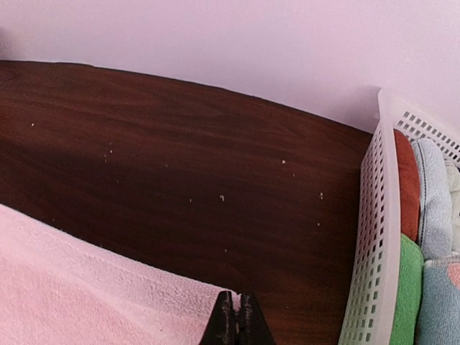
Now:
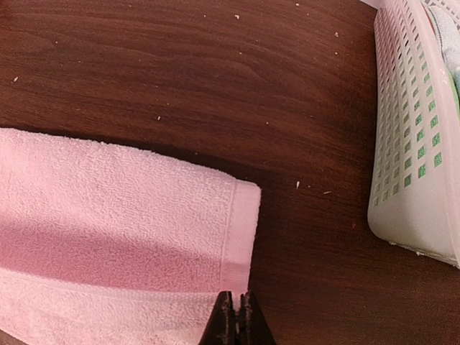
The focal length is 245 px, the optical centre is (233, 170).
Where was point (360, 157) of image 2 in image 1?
[328, 332]
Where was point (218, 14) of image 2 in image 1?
[204, 196]
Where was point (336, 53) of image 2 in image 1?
[318, 224]
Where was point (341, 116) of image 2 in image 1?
[315, 299]
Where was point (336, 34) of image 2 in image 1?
[321, 196]
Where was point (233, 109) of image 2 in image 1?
hidden
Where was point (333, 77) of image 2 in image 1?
[312, 258]
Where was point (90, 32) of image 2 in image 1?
[84, 215]
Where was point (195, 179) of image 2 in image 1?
out of view
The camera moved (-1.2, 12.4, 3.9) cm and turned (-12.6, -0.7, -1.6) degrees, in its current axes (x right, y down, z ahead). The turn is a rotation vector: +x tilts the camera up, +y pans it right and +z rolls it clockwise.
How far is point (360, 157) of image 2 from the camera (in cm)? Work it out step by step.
Match in image 1: (328, 332)
Lens distortion: too large to triangulate
Depth by eye ≈ 17.8 cm
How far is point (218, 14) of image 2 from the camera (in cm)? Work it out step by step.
Match in image 1: (204, 196)
Lens distortion: too large to triangulate
Depth by eye ≈ 20.5 cm
